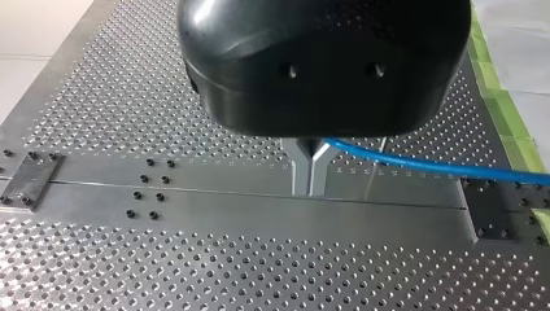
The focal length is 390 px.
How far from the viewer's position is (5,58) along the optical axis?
80.0 centimetres

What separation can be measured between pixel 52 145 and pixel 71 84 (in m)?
0.15

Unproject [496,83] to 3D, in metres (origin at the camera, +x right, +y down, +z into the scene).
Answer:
(0.391, -0.152, 0.714)

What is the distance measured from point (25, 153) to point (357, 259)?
500 mm

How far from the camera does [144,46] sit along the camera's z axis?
77.3cm

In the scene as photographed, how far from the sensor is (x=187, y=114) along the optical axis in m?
0.65

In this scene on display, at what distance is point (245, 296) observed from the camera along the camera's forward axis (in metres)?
0.45

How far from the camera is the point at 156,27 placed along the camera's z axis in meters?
0.82

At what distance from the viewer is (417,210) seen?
1.744 ft

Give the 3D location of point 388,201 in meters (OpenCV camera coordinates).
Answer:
(0.150, 0.046, 0.541)

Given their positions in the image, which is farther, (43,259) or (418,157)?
(418,157)

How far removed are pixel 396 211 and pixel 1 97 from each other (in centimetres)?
71.3

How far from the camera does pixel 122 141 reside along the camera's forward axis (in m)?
0.60

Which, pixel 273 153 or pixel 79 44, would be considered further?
pixel 79 44

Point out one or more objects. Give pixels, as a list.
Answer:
- blue cable (420, 167)

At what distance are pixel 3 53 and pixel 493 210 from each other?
3.141ft

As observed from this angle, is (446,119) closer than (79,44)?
Yes

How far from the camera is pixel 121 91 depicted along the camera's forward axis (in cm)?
68.2
